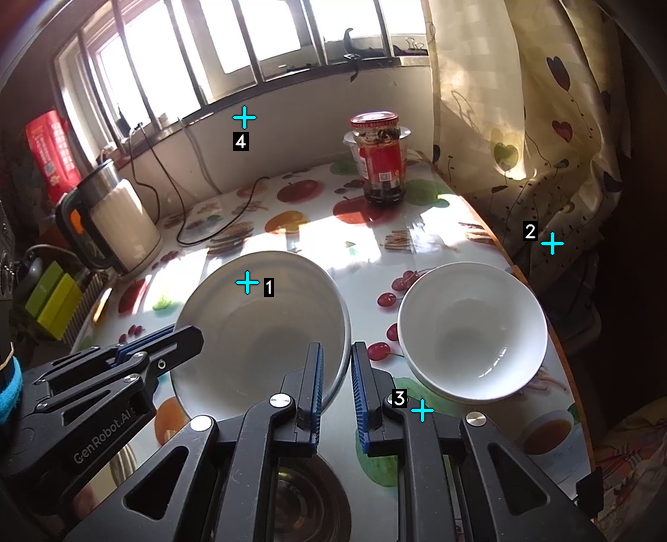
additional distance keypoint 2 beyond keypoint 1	16.7cm
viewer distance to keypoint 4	45.3cm
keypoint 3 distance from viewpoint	7.2cm
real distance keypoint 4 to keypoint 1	48.3cm
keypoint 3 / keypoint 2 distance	46.4cm
